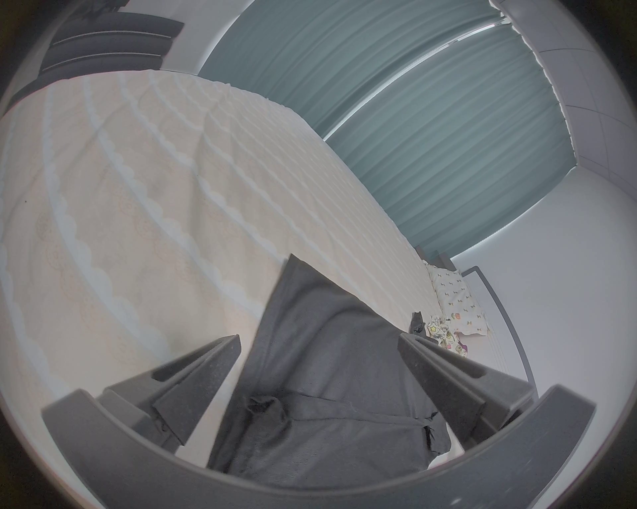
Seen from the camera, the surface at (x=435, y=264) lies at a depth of one hundred sixty-five centimetres.
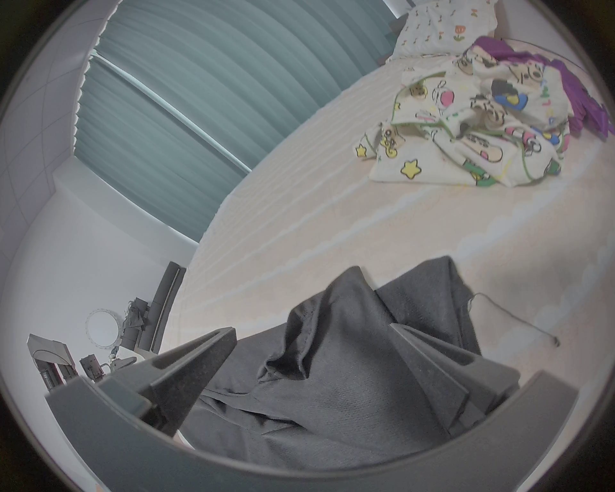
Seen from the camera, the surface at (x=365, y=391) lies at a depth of nine centimetres.
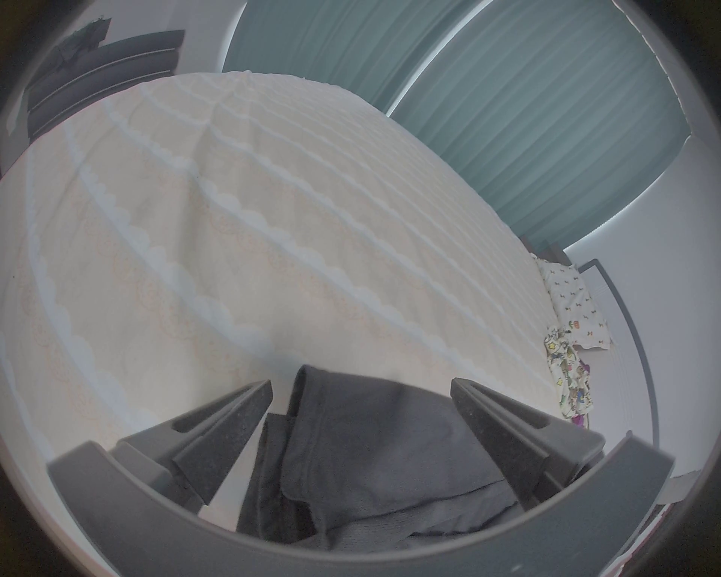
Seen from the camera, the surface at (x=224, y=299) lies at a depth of eleven centimetres.
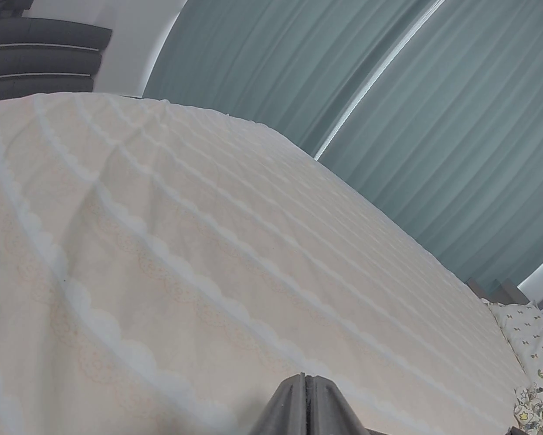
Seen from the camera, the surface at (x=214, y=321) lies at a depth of sixteen centimetres.
